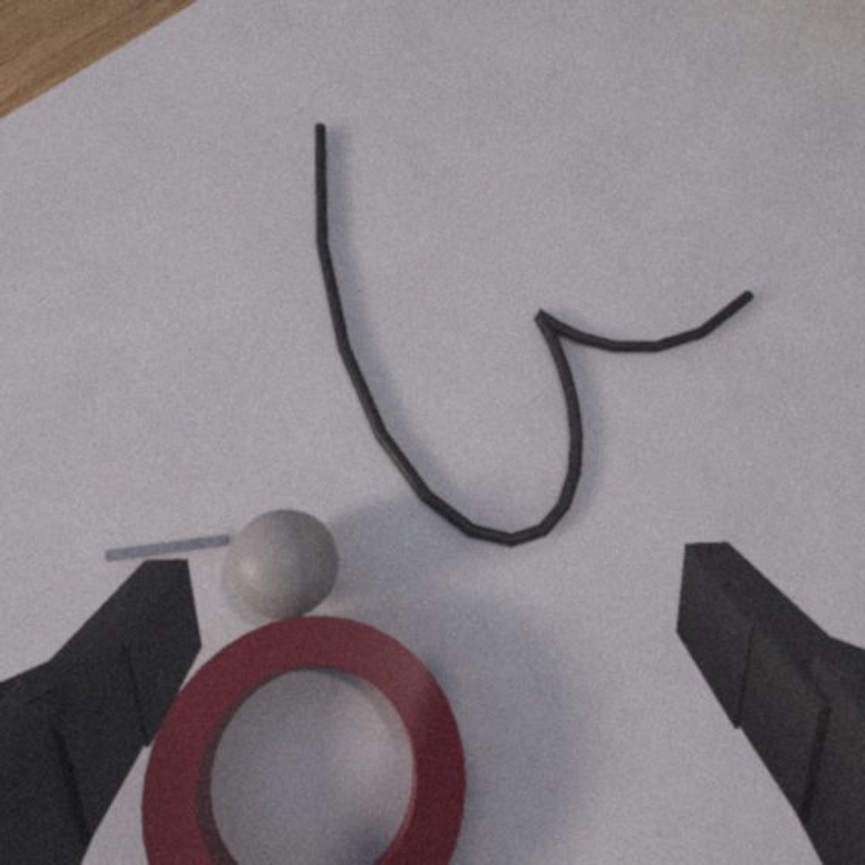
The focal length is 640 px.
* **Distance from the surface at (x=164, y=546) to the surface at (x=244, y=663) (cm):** 6.6
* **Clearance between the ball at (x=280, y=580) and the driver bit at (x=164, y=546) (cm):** 1.3
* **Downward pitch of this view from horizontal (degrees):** 66
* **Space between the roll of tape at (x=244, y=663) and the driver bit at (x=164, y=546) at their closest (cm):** 4.1
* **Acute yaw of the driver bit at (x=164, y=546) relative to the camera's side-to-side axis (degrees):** 9
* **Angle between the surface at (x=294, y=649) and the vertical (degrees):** 90
